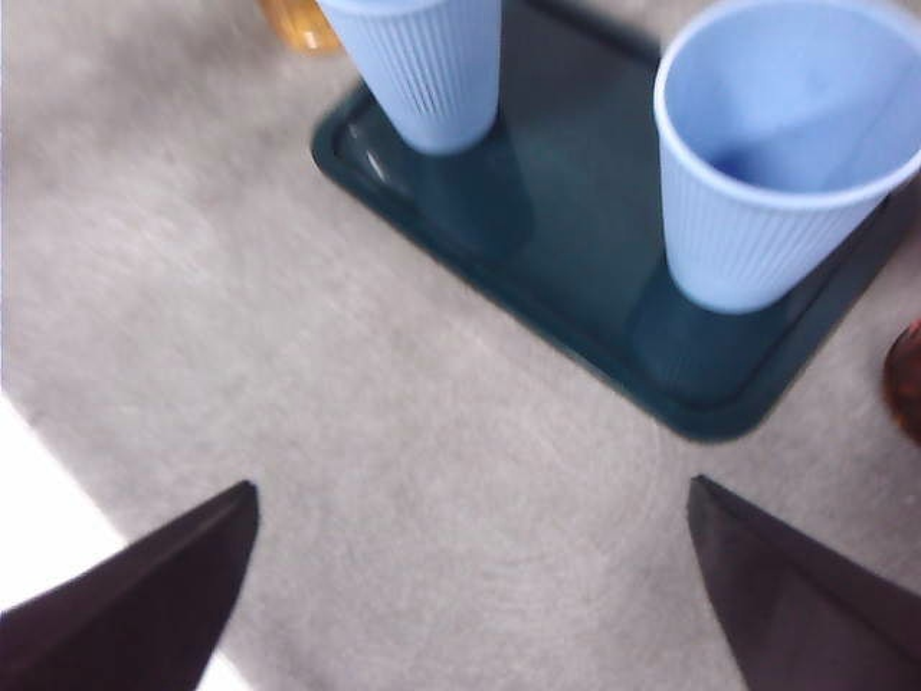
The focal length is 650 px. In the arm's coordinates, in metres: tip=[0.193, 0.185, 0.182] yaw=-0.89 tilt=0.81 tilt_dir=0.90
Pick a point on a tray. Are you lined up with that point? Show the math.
Tray: at (577, 274)
Going straight down, the gripper lands at: (555, 570)
Offset right in the image ~ 0.017 m
Offset up in the image ~ 0.132 m
Image right, in the arm's axes = (cos(yaw), sin(yaw)) = (cos(-0.89), sin(-0.89)) = (0.629, -0.777)
Image up, in the arm's axes = (-sin(yaw), cos(yaw)) = (0.777, 0.629)
Move = offset right * image right + offset up * image up = 0.017 * (0.629, -0.777) + 0.132 * (0.777, 0.629) = (0.113, 0.070) m
Goal = tip + move = (0.193, 0.185) + (0.113, 0.070) = (0.306, 0.255) m
Distance to move = sqrt(0.113**2 + 0.070**2) = 0.133 m
Lined up (within 0.02 m)? 0.133 >= 0.02, so no
